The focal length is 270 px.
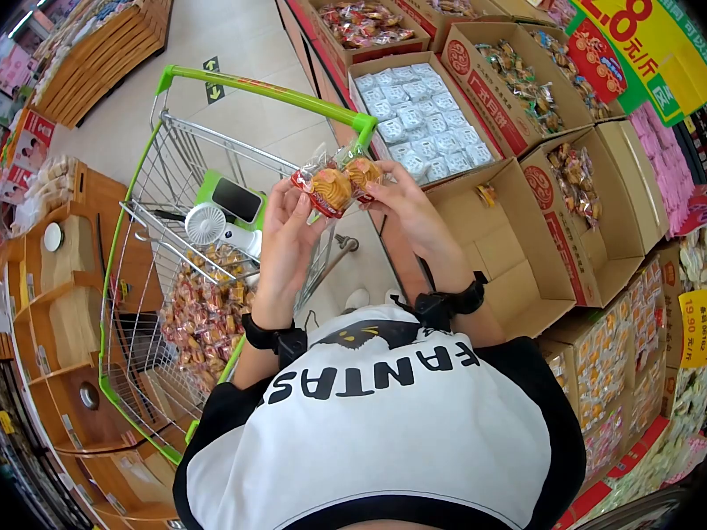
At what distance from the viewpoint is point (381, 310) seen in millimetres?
459

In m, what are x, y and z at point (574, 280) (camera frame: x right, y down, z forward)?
(0.518, 0.044, 0.479)

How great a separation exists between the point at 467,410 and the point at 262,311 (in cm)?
23.3

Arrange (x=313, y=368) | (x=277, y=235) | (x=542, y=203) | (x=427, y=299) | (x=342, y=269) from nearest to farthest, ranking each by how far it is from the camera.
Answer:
(x=313, y=368), (x=277, y=235), (x=427, y=299), (x=542, y=203), (x=342, y=269)

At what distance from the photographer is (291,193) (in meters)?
0.31

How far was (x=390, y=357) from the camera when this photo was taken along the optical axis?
254mm

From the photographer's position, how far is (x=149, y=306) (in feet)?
3.96

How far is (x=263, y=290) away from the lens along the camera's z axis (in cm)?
28.4

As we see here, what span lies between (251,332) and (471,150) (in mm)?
612

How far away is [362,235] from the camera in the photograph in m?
1.32

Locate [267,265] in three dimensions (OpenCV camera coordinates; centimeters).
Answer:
(-9.0, 0.1, 27.3)

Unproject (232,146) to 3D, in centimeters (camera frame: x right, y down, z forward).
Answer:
(-26.3, -25.4, 50.5)

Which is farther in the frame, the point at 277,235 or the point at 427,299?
the point at 427,299

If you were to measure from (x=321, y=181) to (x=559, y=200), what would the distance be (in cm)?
50.3

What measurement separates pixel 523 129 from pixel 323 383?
62.8cm

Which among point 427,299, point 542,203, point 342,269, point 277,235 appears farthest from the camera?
point 342,269

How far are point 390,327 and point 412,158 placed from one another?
0.41m

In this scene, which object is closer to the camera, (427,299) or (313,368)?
(313,368)

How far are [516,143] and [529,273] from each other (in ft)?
1.16

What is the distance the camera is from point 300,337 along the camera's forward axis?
29.8cm

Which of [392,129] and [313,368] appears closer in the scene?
[313,368]

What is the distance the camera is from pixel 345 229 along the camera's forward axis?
1.32 meters

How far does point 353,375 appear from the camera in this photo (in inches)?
9.17
